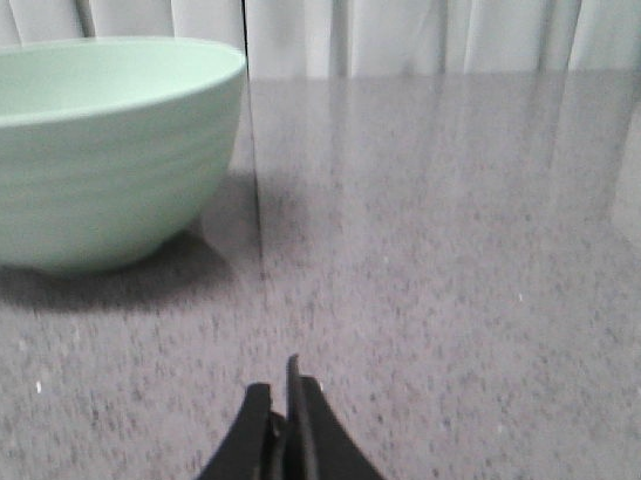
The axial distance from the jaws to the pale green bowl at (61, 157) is 0.13m.
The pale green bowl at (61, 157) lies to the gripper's left.
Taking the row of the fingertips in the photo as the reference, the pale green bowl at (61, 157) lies above it.
